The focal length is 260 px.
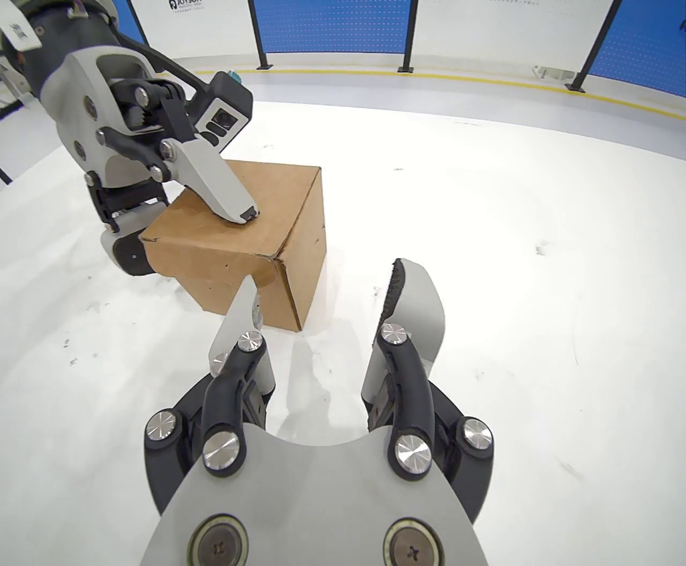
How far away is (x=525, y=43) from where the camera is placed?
5.852 feet

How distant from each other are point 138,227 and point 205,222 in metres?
0.079

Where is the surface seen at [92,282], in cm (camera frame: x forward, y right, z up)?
(23.4, -21.8, -1.2)

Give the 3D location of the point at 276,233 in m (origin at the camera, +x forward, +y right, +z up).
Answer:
(0.137, -0.028, 0.019)

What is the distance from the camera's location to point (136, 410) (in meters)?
0.166

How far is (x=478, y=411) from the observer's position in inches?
5.88

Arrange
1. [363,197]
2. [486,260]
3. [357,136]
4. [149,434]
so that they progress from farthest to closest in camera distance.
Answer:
[357,136] → [363,197] → [486,260] → [149,434]

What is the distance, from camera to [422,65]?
2089 mm

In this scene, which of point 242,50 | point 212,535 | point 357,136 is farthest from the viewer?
point 242,50

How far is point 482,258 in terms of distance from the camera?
0.709 feet

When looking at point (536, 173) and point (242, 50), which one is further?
point (242, 50)

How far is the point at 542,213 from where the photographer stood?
9.49 inches

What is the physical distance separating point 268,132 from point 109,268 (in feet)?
0.855

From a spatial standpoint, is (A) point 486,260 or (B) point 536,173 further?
(B) point 536,173

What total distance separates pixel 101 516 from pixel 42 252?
0.273m

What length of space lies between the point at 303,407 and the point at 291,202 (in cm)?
12.5

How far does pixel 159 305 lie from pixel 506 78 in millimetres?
2903

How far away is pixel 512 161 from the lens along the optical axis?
0.293 meters

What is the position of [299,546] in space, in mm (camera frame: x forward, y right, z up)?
(44, -5, -50)

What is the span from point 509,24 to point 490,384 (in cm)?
273.3

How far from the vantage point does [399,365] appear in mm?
75

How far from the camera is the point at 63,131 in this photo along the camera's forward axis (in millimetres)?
146

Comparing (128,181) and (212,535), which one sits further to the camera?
(128,181)
